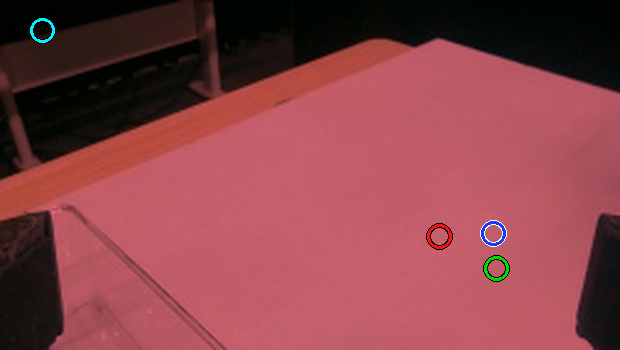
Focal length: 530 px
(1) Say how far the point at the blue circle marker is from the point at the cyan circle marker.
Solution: 1.807m
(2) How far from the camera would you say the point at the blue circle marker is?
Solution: 0.408m
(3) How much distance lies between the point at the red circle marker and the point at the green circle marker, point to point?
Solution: 0.046m
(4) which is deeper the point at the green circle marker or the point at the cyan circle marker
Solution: the point at the cyan circle marker
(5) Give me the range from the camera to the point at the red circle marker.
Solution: 0.404m
